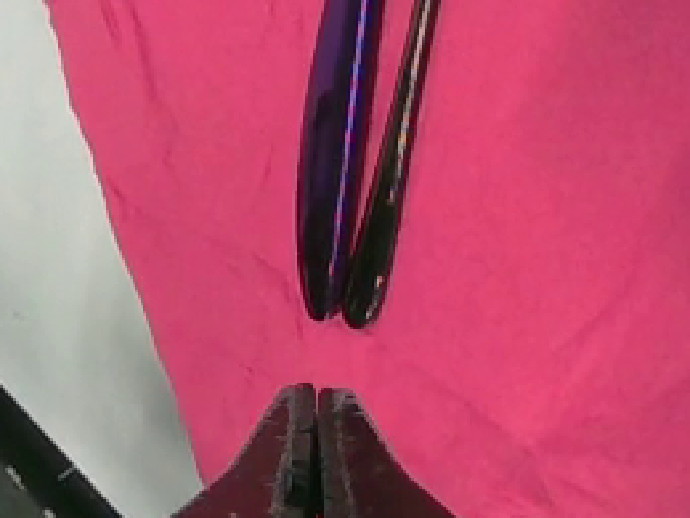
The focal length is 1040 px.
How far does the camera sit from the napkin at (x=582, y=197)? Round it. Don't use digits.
Twenty-one centimetres
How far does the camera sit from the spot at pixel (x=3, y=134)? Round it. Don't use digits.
Thirty-seven centimetres
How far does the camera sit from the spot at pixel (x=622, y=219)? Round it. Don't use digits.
Twenty centimetres
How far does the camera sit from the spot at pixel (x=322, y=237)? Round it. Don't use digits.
Twenty-six centimetres
